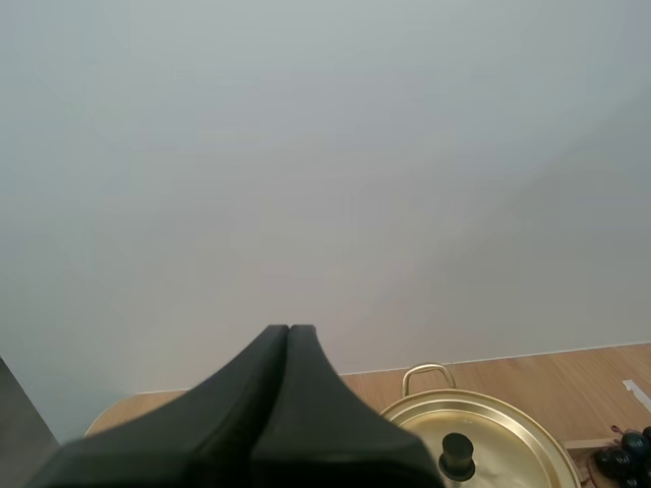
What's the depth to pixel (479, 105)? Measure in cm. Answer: 39
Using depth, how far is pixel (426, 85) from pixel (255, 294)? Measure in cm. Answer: 30
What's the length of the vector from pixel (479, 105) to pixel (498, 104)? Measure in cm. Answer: 2
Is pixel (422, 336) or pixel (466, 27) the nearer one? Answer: pixel (466, 27)
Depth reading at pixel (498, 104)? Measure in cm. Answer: 39
